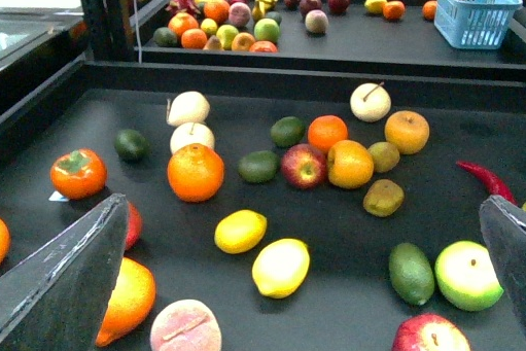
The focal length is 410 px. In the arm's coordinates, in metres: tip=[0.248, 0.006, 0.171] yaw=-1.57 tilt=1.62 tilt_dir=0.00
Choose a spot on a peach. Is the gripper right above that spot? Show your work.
Peach: pixel (186, 330)
Going straight down, the gripper lands: below the picture
Error right in the picture ≈ -0.107 m
Error up in the picture ≈ 0.209 m
Picture right, in the arm's axes = (cos(yaw), sin(yaw)) = (cos(-1.57), sin(-1.57)) = (0.001, -1.000)
Picture up, in the arm's axes = (-sin(yaw), cos(yaw)) = (1.000, 0.001)
Move = error right × picture right + error up × picture up = -0.107 × (0.001, -1.000) + 0.209 × (1.000, 0.001) = (0.209, 0.107) m
Goal = tip + move = (0.248, 0.006) + (0.209, 0.107) = (0.457, 0.113) m
Length of the move = √(0.209² + 0.107²) = 0.235 m
Lined up (within 0.02 m)? 0.235 ≥ 0.02, so no
